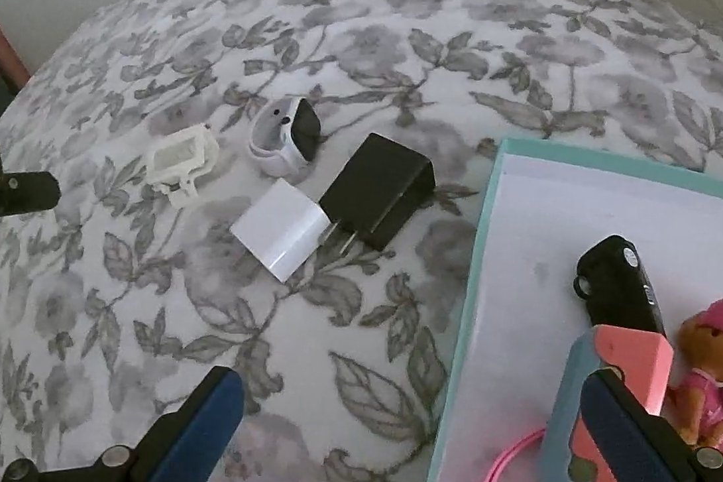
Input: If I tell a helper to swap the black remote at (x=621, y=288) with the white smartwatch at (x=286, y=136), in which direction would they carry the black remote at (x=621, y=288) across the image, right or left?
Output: left
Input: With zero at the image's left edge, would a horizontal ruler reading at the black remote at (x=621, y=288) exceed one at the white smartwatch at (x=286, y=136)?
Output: yes
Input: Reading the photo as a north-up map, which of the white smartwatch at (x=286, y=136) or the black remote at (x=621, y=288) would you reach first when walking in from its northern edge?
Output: the white smartwatch
